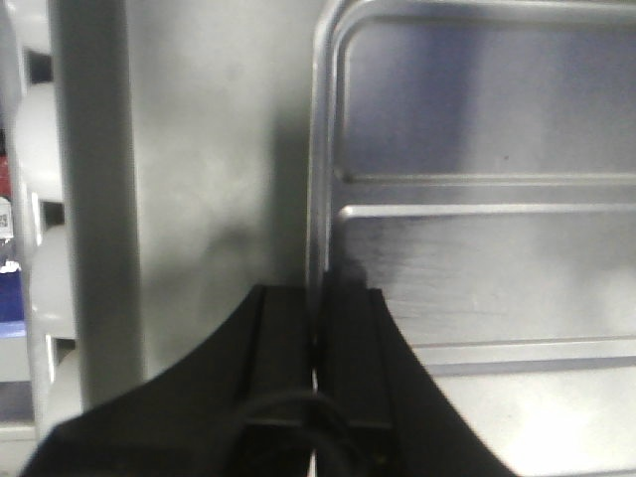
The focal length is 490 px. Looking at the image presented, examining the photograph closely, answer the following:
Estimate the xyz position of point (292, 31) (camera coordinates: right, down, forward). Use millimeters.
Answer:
(-3, -42, 110)

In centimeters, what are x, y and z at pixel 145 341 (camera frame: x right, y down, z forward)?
(-4.3, 3.3, 12.9)

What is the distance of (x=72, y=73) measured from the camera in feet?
0.302

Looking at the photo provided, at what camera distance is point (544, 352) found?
0.450ft

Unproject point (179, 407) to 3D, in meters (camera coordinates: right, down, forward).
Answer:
(-0.017, 0.025, 0.064)

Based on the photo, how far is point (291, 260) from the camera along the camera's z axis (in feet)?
0.413

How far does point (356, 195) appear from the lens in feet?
0.390

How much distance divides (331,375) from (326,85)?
0.062 metres

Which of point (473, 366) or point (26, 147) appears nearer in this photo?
point (26, 147)

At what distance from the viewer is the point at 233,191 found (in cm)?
12.0

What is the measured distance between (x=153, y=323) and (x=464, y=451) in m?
0.090

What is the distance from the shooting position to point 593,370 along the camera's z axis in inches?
5.52

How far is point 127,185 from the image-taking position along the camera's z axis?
0.114 m

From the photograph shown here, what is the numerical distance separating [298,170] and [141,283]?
0.050m

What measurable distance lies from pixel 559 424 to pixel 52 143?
153mm

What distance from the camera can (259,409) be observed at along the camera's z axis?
68 millimetres

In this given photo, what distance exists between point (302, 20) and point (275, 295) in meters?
0.062

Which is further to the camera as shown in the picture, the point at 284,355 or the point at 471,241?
the point at 471,241

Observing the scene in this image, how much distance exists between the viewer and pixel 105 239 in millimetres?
109
